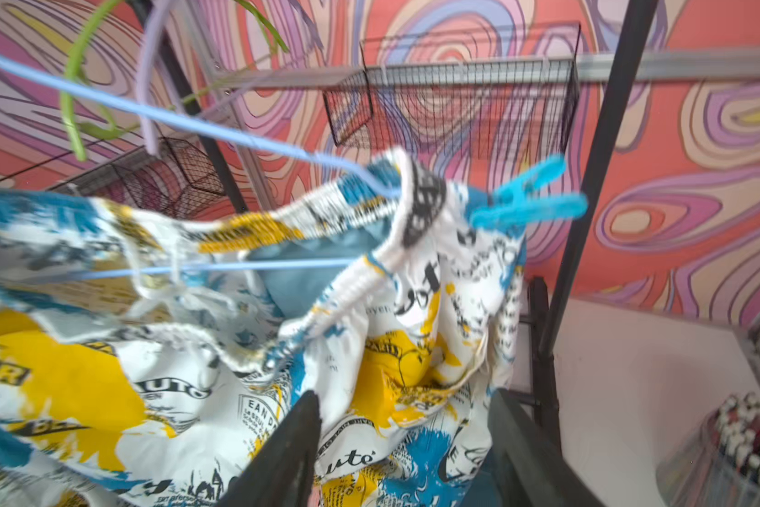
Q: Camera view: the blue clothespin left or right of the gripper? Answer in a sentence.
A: Compared with the jaws, the blue clothespin is off to the right.
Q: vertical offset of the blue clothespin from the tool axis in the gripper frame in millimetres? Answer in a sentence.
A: Seen from the wrist camera, the blue clothespin sits off the gripper axis vertically, at 35 millimeters up.
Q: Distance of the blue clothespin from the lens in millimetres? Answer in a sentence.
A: By my estimate, the blue clothespin is 139 millimeters from the camera.
